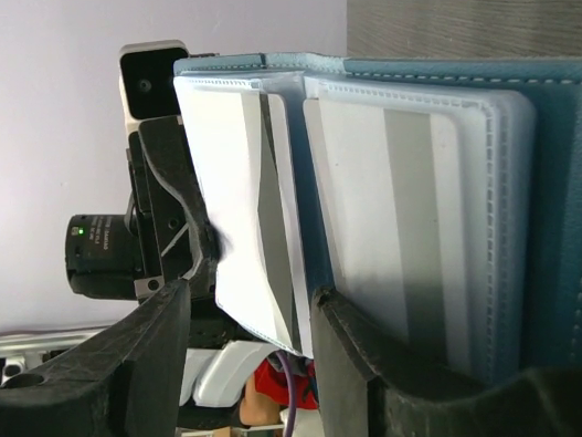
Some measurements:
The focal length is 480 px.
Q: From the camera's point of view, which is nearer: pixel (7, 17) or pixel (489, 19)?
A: pixel (489, 19)
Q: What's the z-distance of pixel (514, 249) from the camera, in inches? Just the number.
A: 3.2
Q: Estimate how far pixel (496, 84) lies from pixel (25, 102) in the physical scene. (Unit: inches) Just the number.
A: 26.3
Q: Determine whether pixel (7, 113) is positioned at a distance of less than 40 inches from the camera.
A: Yes
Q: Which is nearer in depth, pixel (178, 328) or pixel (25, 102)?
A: pixel (178, 328)
